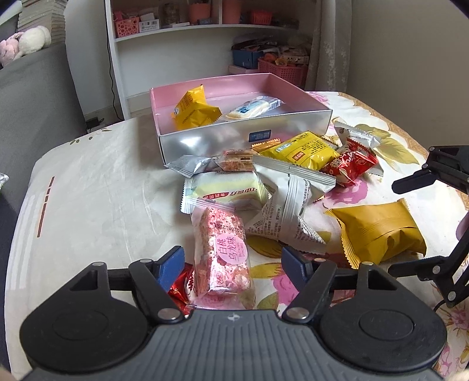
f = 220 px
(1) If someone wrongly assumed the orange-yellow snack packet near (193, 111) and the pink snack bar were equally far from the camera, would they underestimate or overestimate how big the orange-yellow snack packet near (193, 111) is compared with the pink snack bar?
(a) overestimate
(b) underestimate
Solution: b
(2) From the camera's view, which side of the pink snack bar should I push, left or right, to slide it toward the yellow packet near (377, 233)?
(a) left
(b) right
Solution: a
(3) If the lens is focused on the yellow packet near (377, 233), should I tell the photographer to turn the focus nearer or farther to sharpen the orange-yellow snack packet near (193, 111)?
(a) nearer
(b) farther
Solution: b
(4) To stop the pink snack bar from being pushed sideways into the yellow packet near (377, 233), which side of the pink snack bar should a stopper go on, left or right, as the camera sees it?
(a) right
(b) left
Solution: a
